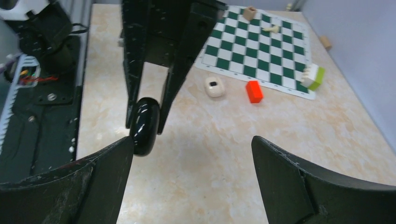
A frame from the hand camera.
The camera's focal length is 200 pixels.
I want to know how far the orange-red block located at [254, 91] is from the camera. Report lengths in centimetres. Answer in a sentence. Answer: It's roughly 47.8 centimeters from the lens.
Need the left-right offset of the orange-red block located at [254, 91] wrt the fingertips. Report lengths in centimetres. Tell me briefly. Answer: About 13.9 centimeters right.
